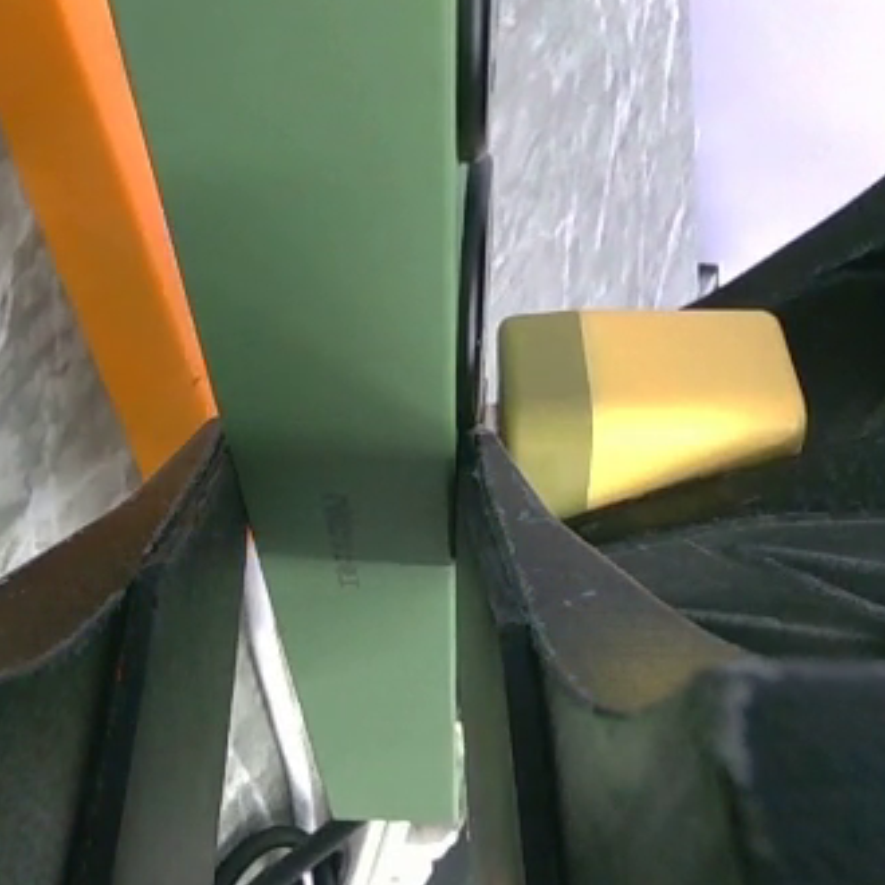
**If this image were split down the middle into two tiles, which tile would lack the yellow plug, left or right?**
left

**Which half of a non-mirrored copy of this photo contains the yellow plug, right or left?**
right

